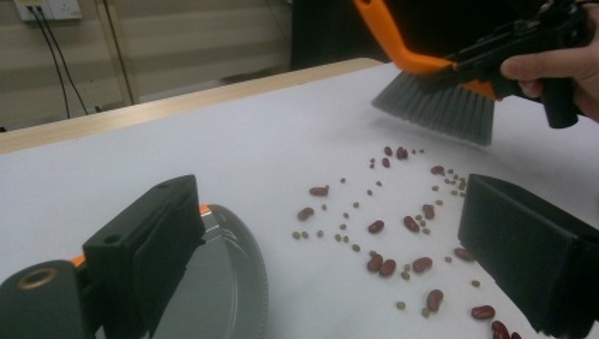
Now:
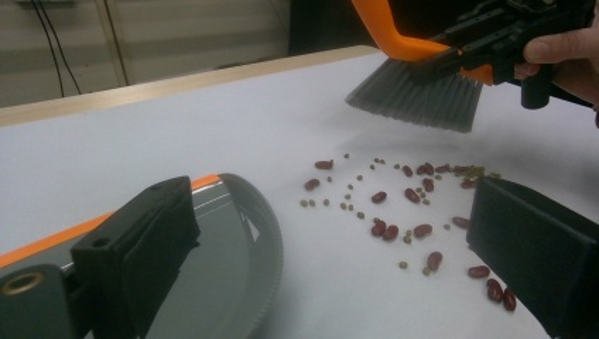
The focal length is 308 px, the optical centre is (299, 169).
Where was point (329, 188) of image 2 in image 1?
[324, 218]
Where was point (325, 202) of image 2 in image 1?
[319, 234]
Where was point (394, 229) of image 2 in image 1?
[392, 263]
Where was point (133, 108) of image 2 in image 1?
[126, 132]
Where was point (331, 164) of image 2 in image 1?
[326, 190]
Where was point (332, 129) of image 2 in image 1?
[329, 150]
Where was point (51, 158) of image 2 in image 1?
[38, 190]
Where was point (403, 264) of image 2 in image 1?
[400, 305]
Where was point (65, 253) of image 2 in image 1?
hidden
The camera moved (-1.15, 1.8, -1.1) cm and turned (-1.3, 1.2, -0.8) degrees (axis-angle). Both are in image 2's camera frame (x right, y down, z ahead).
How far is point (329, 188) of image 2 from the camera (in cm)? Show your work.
Match in image 1: (324, 218)
Lens distortion: small
Corrected for the turn = (324, 218) rotated by (1.3, -1.2, 0.8) degrees = (317, 211)
Disparity in y = 211 - 188 = 23 px
Pixels from centre = 211 - 169 = 42 px
Depth = (focal length * move down - pixels from centre * move ahead) / disparity = (308 * 1.8 - 42 * (-1.1)) / 23 = (554.4 - (-46.2)) / 23 = 600.6 / 23 = 26.1 cm
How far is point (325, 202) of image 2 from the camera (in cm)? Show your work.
Match in image 1: (319, 234)
Lens distortion: small
Corrected for the turn = (319, 234) rotated by (1.3, -1.2, 0.8) degrees = (312, 227)
Disparity in y = 227 - 202 = 25 px
Pixels from centre = 227 - 169 = 58 px
Depth = (focal length * move down - pixels from centre * move ahead) / disparity = (308 * 1.8 - 58 * (-1.1)) / 25 = (554.4 - (-63.8)) / 25 = 618.2 / 25 = 24.7 cm
